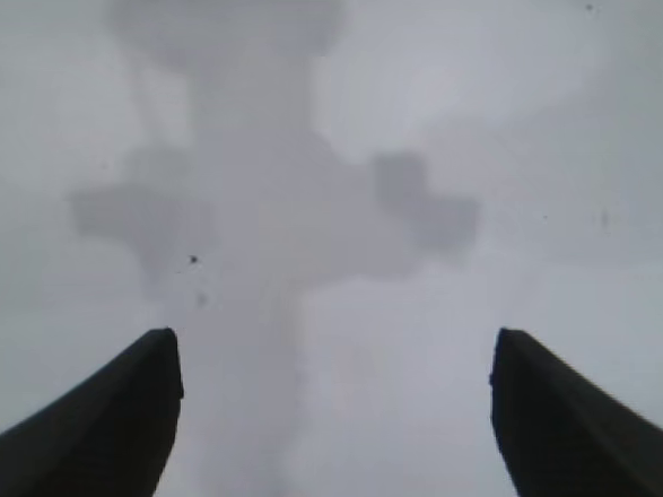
1. How far is the surface at column 319, row 373 from the surface at column 425, row 369?
Around 0.050m
2. If I'm looking through this camera, how far away is the surface at column 537, row 467?
Around 0.103m
3. distance from camera to the surface at column 381, row 201?
Around 0.253m
4. Estimate the distance that separates the surface at column 537, row 467 and the surface at column 132, row 71.
Around 0.212m
